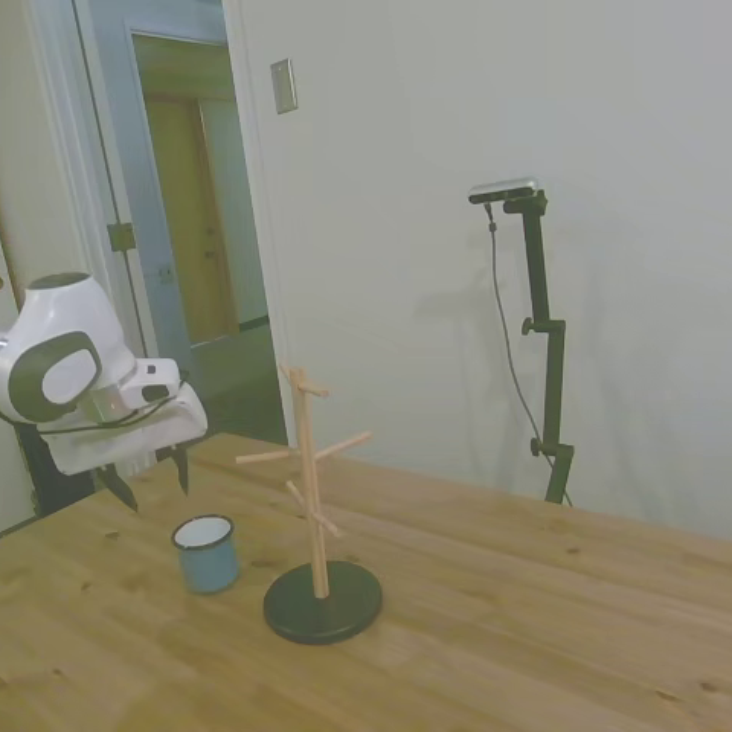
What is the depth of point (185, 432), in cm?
79.1
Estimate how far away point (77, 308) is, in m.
0.66
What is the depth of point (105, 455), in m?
0.78
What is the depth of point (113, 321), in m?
0.70
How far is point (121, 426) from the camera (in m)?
0.77
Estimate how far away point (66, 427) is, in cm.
75.1
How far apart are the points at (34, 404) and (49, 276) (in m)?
0.16
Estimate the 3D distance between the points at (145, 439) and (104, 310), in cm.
18.9
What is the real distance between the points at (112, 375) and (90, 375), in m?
0.05
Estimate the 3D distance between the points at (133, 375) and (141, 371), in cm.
1.8
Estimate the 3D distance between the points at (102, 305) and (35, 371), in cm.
11.6
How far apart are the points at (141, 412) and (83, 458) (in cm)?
10.1
